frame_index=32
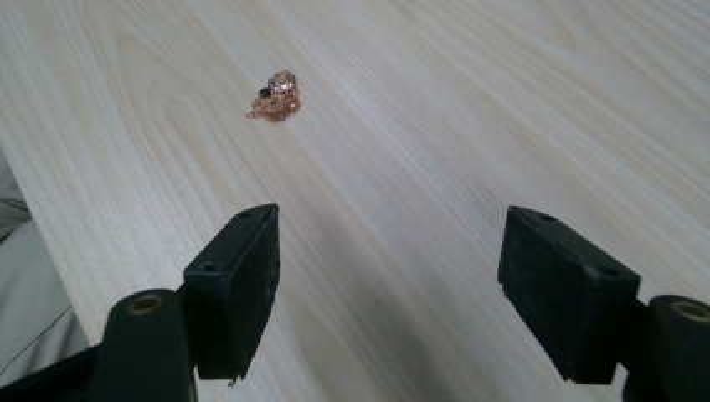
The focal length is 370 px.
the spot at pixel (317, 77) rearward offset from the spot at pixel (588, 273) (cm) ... 10.4
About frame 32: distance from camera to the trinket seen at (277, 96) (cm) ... 16.6
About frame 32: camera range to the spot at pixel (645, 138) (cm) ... 15.3
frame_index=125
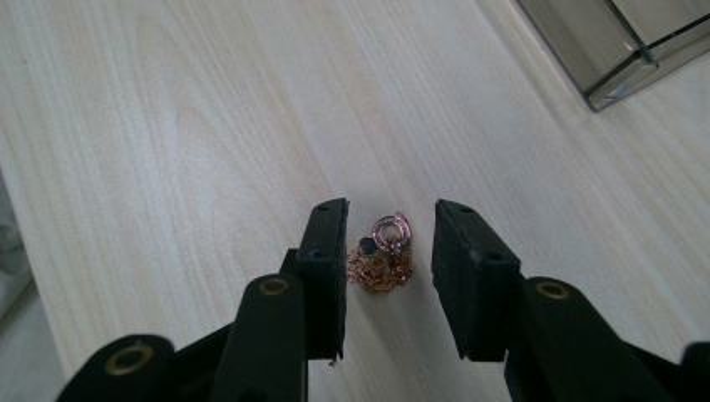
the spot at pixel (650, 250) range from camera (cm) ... 12.1
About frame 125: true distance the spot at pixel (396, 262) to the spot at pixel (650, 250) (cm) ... 8.5
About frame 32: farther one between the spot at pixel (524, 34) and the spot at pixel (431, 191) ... spot at pixel (524, 34)
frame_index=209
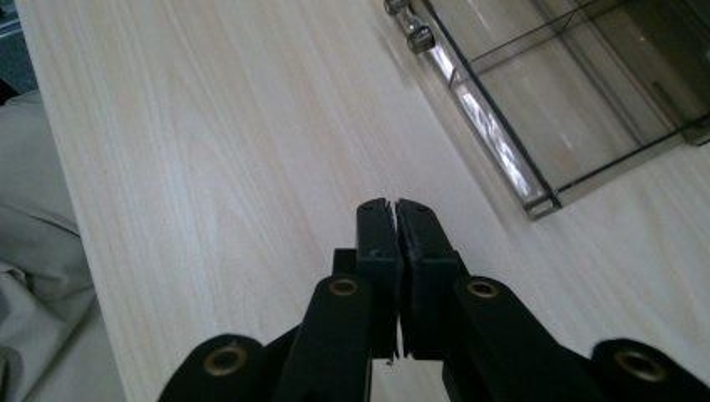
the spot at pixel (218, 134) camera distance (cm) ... 18.9
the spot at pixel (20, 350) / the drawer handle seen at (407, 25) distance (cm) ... 32.7
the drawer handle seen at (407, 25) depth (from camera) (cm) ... 18.2
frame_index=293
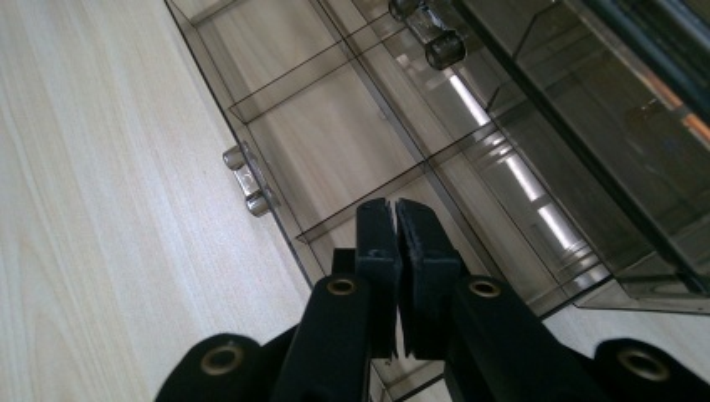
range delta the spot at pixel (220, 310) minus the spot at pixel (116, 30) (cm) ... -4.7
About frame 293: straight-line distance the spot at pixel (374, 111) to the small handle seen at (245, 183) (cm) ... 7.3
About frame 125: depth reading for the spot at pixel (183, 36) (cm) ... 14.1
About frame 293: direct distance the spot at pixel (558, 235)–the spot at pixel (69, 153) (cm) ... 25.3
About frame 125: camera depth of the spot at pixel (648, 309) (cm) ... 11.8
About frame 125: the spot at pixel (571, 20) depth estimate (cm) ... 11.9
